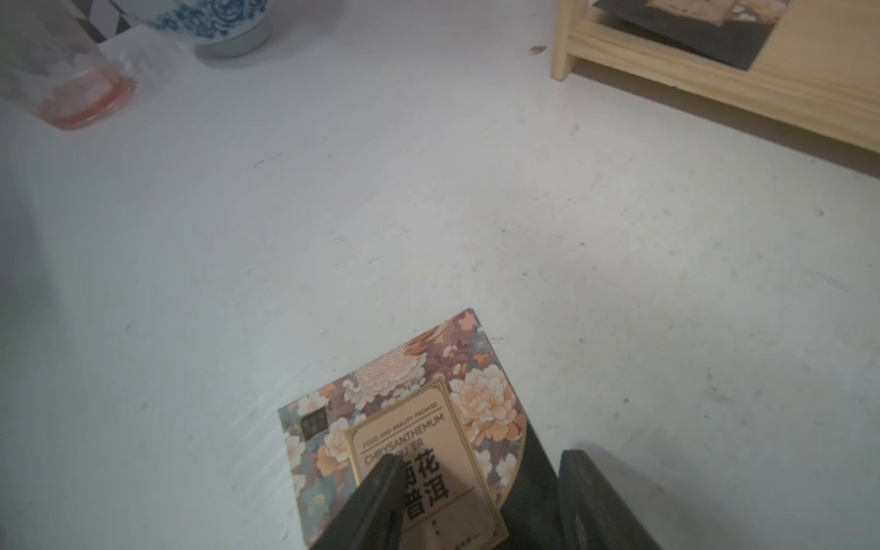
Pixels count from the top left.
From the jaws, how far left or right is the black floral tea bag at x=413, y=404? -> 17 mm to the left
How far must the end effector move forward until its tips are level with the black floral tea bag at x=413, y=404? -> 20 mm
